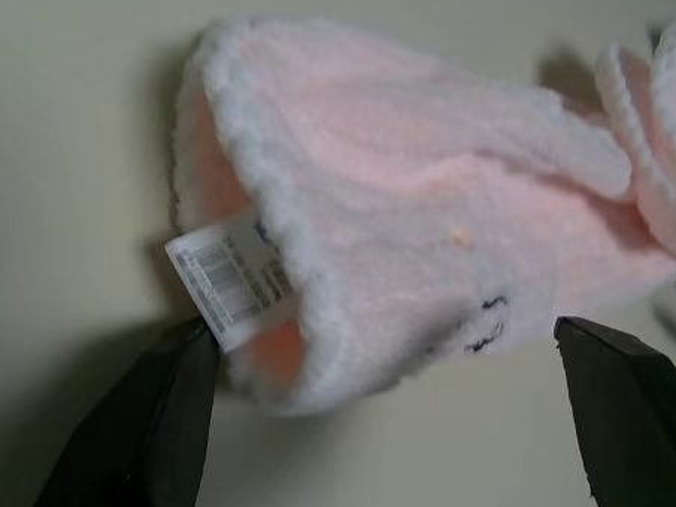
1. in the photo, does the white care label have to go down or up to get to the towel seen at column 352, row 137?
Up
2. To put the towel seen at column 352, row 137 where the white care label is, should it go right or left in the photo?
Left
3. Would the robot find the white care label too wide for its fingers, which open to 1.4 inches?
No
